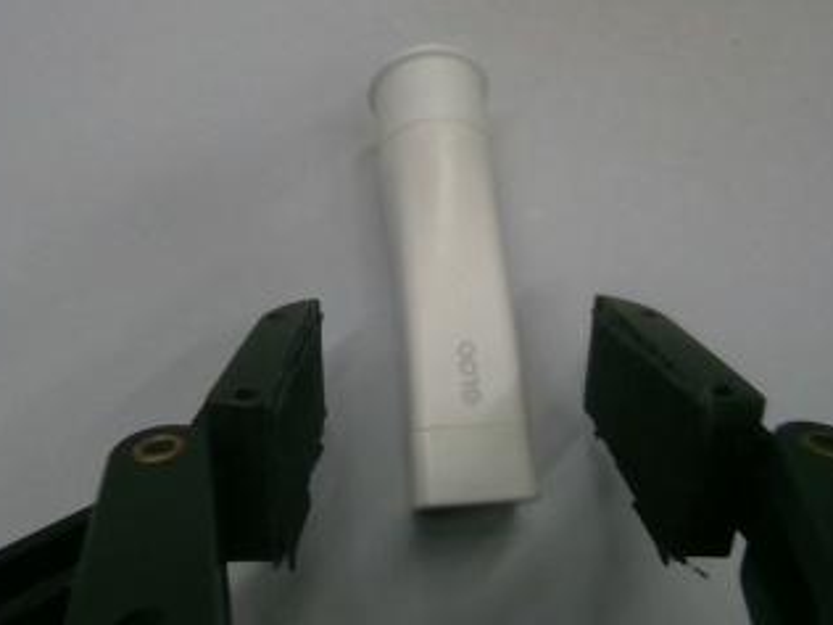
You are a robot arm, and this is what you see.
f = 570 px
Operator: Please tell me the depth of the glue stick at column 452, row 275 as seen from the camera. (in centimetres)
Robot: 10.2 cm
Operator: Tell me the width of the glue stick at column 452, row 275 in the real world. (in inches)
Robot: 0.7 in
